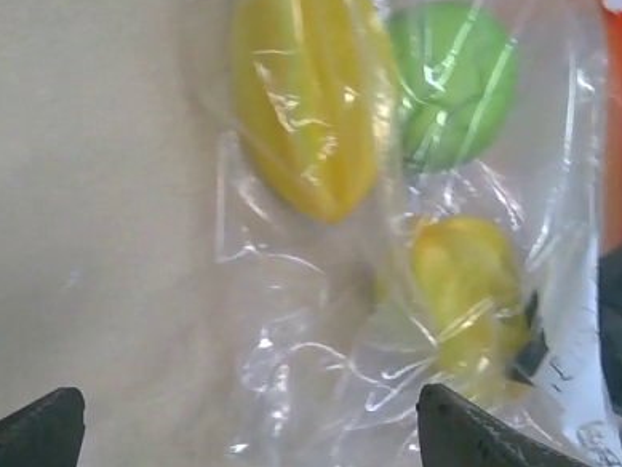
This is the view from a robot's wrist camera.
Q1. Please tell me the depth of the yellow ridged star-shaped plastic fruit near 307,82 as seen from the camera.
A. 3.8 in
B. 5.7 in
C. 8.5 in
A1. C.

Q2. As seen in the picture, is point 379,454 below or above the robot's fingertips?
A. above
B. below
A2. B.

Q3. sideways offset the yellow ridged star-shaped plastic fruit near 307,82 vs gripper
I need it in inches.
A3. right 0.7 in

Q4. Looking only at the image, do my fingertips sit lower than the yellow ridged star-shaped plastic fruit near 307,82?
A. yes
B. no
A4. A.

